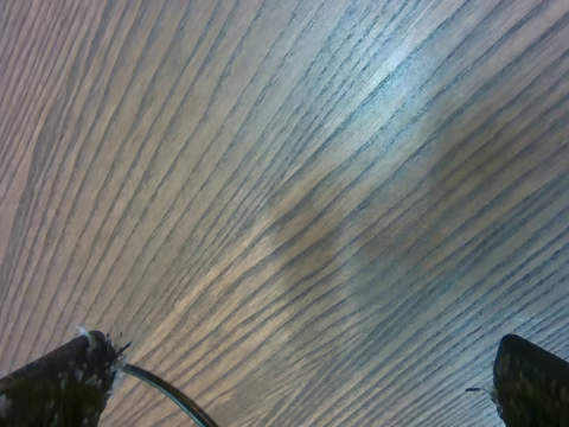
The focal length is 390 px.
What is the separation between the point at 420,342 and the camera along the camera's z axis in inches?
6.27

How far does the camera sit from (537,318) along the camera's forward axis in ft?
0.455

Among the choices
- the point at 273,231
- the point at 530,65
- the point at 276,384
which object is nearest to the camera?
the point at 530,65

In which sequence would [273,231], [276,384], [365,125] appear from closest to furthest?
1. [365,125]
2. [273,231]
3. [276,384]

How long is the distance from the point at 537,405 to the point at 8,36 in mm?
271

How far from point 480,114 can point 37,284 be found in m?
0.264

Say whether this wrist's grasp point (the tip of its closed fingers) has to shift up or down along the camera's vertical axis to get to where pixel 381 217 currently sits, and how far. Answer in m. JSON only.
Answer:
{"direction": "up", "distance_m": 0.033}

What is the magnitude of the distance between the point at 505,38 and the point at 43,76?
215 millimetres

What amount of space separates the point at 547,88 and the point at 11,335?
0.336 meters

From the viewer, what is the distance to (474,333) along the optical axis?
0.149 m

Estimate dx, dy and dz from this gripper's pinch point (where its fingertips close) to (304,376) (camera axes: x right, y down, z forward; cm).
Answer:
(0.4, 4.5, 9.2)

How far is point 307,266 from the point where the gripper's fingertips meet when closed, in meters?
0.078

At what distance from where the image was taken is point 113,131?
0.644ft

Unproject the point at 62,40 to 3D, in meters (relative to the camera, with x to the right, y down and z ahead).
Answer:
(-0.109, -0.085, 0.195)

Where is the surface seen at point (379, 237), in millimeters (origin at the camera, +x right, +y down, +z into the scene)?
(39, 10, 155)

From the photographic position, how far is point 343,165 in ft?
0.506

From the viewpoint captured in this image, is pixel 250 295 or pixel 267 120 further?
pixel 250 295

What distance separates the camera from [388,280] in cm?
15.8

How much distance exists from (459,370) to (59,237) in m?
0.222

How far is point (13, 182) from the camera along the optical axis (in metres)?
0.235

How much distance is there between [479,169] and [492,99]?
2.5 centimetres

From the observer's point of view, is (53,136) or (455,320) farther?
(53,136)

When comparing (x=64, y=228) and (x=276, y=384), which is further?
(x=64, y=228)

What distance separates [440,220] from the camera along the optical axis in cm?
14.4

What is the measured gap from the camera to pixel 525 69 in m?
0.122

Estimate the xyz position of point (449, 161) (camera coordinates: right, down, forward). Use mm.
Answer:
(61, -19, 138)

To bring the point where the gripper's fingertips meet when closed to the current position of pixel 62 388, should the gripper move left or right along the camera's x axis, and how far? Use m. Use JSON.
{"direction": "left", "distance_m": 0.049}
